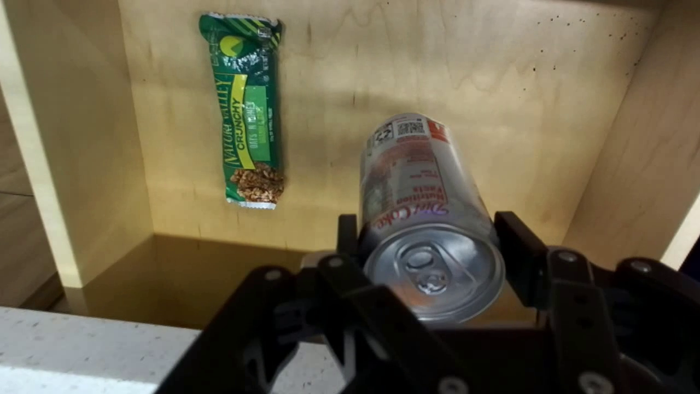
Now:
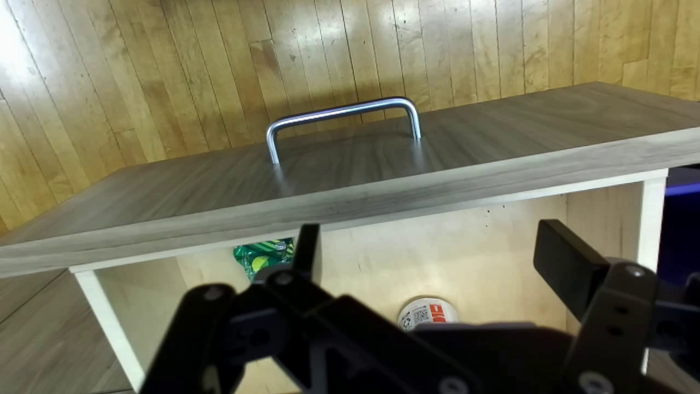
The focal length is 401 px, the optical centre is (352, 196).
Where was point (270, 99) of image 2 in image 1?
out of view
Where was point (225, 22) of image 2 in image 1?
out of view
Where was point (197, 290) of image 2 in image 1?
on the gripper
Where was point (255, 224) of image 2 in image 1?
out of view
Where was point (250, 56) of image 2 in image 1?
out of view
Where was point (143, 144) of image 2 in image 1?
out of view
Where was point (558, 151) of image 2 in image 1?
out of view
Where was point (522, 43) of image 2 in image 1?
out of view
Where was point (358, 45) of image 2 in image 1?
out of view
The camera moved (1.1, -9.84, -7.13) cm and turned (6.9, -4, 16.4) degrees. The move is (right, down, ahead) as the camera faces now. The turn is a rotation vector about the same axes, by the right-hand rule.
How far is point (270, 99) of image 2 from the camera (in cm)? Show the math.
In image 1: out of view, so can't triangulate
Estimated depth ≈ 100.2 cm
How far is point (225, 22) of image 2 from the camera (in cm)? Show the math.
In image 1: out of view, so can't triangulate
Estimated depth ≈ 93.5 cm
